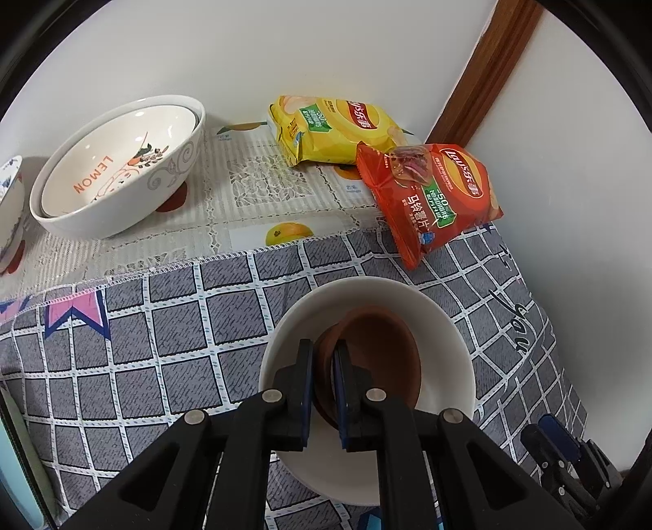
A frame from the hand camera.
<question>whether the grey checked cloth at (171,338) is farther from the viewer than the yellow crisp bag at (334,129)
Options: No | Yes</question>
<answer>No</answer>
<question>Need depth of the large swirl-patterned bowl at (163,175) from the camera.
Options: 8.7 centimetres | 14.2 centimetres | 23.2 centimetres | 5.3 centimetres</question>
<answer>14.2 centimetres</answer>
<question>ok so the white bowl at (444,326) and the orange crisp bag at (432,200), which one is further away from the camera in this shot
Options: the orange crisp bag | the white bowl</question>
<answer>the orange crisp bag</answer>
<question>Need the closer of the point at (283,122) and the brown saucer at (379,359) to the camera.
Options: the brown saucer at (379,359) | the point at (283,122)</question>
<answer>the brown saucer at (379,359)</answer>
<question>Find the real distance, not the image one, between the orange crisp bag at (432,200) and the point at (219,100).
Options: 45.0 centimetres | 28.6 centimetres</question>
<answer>28.6 centimetres</answer>
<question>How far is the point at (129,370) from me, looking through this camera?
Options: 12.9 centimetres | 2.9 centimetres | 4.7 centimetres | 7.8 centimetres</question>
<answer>12.9 centimetres</answer>
